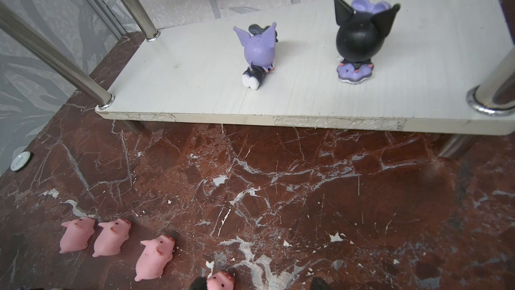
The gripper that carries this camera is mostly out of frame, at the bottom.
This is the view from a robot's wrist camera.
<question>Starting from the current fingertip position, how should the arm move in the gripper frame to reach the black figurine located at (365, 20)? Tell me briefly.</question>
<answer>Shift 82 mm right, 119 mm up and 123 mm forward.</answer>
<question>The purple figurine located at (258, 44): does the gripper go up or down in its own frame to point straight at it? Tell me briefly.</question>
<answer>Move up.</answer>
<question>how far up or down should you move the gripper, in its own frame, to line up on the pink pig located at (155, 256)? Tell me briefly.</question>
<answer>Go 87 mm down.</answer>
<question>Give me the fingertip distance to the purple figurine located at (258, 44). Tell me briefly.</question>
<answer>roughly 214 mm</answer>
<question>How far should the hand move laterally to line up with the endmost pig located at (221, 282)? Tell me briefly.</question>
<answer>About 35 mm left, I think.</answer>
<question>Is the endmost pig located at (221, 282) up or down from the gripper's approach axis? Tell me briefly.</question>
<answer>Go down.</answer>
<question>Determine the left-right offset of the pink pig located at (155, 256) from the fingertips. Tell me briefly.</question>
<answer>My estimate is 114 mm left.</answer>
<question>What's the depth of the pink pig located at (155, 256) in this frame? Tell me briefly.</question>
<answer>219 mm or so.</answer>
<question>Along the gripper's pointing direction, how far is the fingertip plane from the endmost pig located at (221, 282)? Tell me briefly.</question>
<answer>The endmost pig located at (221, 282): 64 mm.</answer>
